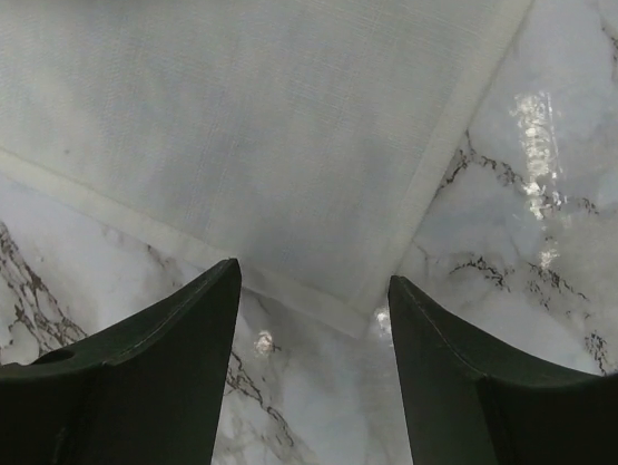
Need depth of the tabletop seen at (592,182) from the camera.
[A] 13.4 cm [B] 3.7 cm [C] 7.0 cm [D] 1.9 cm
[A] 13.4 cm
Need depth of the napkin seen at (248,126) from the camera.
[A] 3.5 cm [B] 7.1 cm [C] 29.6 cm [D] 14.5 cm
[D] 14.5 cm
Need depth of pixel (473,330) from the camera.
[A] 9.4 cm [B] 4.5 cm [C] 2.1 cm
[A] 9.4 cm
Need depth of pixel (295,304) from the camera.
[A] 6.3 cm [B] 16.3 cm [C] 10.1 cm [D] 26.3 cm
[B] 16.3 cm
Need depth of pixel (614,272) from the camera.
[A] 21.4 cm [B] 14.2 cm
[B] 14.2 cm
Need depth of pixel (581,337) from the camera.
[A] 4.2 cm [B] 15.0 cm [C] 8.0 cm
[B] 15.0 cm
